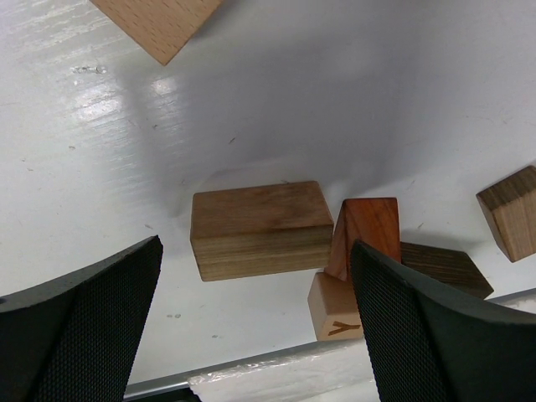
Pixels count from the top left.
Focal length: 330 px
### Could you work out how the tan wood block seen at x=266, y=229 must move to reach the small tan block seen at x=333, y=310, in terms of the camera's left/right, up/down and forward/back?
right 3.8 cm, down 5.0 cm and forward 5.0 cm

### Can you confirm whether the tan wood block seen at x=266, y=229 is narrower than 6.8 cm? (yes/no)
yes

